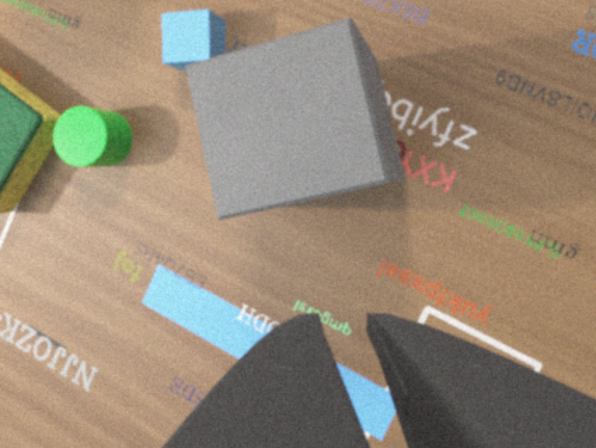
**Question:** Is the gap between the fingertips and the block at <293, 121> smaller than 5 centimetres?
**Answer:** No.

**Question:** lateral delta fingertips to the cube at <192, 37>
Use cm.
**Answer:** 4.9 centimetres to the left.

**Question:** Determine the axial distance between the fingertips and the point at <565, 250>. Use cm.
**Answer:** 14.0 centimetres.

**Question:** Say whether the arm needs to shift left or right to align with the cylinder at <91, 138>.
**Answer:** Left.

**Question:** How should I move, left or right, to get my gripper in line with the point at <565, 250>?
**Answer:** Right.

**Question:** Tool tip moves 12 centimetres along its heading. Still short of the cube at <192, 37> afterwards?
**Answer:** Yes.

